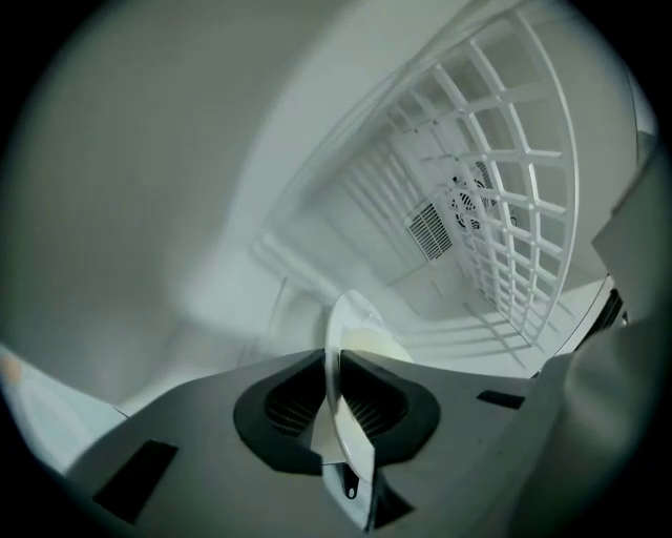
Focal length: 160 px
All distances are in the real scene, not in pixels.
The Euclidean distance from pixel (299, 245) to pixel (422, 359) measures 31.9 cm.
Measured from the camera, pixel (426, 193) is 18.5 cm away.
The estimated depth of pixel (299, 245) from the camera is 20.6 cm.
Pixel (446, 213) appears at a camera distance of 19.9 cm.
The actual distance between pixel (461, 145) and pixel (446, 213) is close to 10.2 cm.
